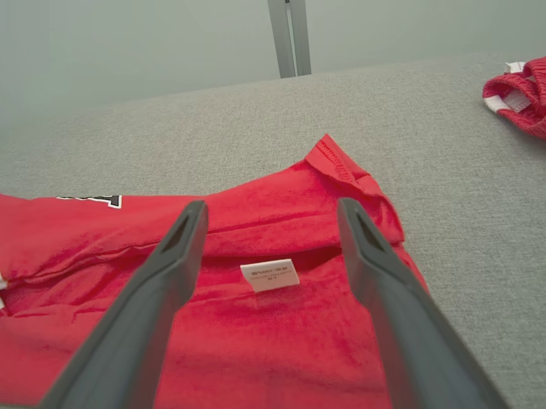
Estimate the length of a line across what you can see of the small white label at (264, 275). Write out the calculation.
Actual span ≈ 2.6 cm
Endpoints: (245, 279), (295, 269)
Span in pixels = √((295 − 245)² + (279 − 269)²) = 51 px
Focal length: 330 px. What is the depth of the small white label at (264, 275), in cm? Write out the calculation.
Distance from the camera = focal length × actual span / span in pixels = 330 × 2.6 / 51 = 16.8 cm
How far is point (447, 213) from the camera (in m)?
0.22
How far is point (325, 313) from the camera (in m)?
0.17
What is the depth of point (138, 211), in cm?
26.1
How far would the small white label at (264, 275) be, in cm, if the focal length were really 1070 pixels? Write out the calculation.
Distance from the camera = focal length × actual span / span in pixels = 1070 × 2.6 / 51 = 54.5 cm
